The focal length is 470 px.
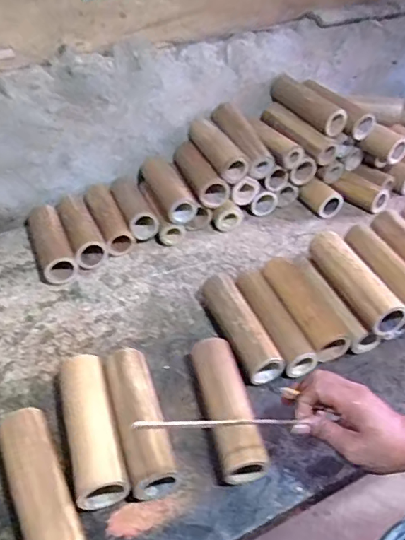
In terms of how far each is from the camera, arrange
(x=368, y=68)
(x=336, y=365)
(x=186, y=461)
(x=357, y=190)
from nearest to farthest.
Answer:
(x=186, y=461), (x=336, y=365), (x=357, y=190), (x=368, y=68)

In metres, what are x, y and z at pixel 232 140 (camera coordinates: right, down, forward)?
(0.058, -0.247, 0.903)

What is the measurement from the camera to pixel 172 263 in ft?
2.776

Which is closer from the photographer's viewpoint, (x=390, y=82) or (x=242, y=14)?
(x=242, y=14)

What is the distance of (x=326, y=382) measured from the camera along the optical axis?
0.487m

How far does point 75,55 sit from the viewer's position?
0.860 m

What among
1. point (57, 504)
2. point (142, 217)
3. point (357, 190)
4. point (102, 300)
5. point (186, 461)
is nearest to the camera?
point (57, 504)

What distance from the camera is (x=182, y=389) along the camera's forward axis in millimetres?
646

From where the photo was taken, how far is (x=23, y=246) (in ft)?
2.912

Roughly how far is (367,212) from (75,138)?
600mm

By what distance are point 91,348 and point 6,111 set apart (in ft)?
1.442

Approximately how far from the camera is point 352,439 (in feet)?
1.498

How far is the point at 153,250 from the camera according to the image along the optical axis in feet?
2.844

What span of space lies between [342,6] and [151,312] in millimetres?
799

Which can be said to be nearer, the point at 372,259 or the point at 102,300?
the point at 372,259

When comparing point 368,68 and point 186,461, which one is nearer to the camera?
point 186,461

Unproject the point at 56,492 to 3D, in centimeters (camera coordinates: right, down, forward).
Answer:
(-15.4, 23.6, 50.1)

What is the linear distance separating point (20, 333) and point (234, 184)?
1.509 feet

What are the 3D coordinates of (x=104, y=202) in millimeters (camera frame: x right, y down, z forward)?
(-186, -129, 908)

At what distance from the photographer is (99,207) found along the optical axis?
2.945ft

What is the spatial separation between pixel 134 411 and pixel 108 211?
435mm

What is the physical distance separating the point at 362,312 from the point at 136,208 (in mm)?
455

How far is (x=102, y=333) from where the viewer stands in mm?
725
